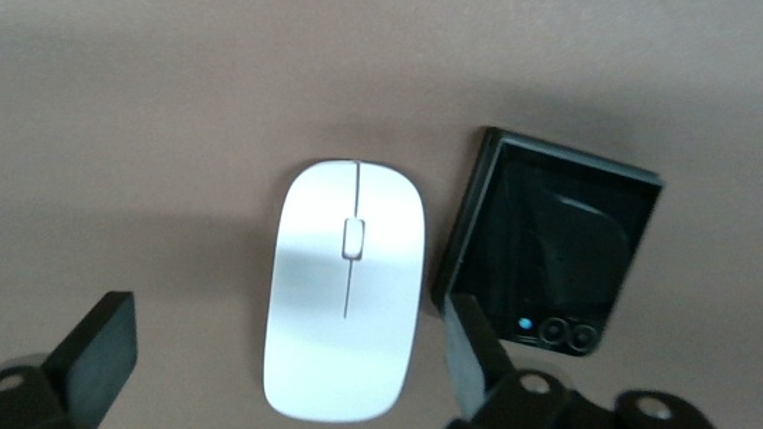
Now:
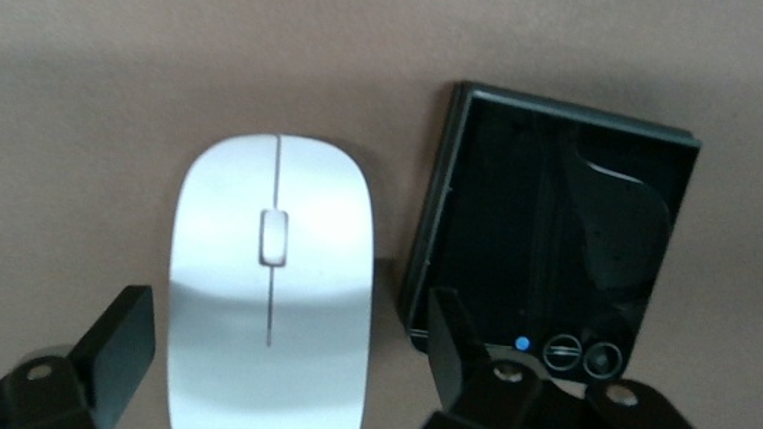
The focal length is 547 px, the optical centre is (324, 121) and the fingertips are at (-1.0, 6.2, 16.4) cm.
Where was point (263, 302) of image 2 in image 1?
[343, 284]
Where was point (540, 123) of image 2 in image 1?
[550, 163]
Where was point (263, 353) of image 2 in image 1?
[340, 322]
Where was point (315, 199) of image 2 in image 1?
[385, 212]
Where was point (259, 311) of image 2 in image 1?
[339, 290]
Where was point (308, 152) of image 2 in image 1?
[381, 177]
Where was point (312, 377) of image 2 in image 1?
[373, 342]
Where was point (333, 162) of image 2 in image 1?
[399, 186]
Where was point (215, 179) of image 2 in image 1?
[312, 191]
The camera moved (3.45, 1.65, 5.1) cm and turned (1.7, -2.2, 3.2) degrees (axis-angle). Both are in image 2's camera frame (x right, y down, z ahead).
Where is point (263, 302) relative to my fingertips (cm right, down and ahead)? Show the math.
Same point in image 1: (343, 284)
Lens distortion: small
Without the rotation = (343, 284) rotated by (-1.7, 2.2, -3.2) degrees = (374, 300)
Parallax in x = 374 − 263 = 111 px
Pixels from centre = 374 − 324 = 50 px
Depth = (focal length × move right − pixels from centre × move ahead) / parallax = (547 × 3.45 − 50 × 5.1) / 111 = (1887.15 − 255) / 111 = 1632.15 / 111 = 14.7 cm
Right of the camera = (x − centre x) × depth / focal length = (263 − 324) × 14.7 / 547 = -1.6 cm
Down from the camera = (y − centre y) × depth / focal length = (302 − 121) × 14.7 / 547 = 4.9 cm
Offset = (right, down, depth) − fingertips = (-1.6, 4.9, 14.7) − (-1.0, 6.2, 16.4) = (-0.6, -1.3, -1.7) cm
If I closed now, would that point be between the fingertips? maybe
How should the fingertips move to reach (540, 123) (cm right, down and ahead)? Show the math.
Same point in image 1: (550, 163)
Lens distortion: small
Without the rotation = (550, 163) rotated by (-1.7, 2.2, -3.2) degrees = (578, 167)
Parallax in y = 167 − 123 = 44 px
Pixels from centre = 167 − 121 = 46 px
Depth = (focal length × move down − pixels from centre × move ahead) / parallax = (547 × 1.65 − 46 × 5.1) / 44 = (902.55 − 234.6) / 44 = 667.95 / 44 = 15.2 cm
Right of the camera = (x − centre x) × depth / focal length = (540 − 324) × 15.2 / 547 = 6.0 cm
Down from the camera = (y − centre y) × depth / focal length = (123 − 121) × 15.2 / 547 = 0.1 cm
Offset = (right, down, depth) − fingertips = (6.0, 0.1, 15.2) − (-1.0, 6.2, 16.4) = (7.0, -6.1, -1.2) cm
If I closed now, would that point be between the fingertips? no
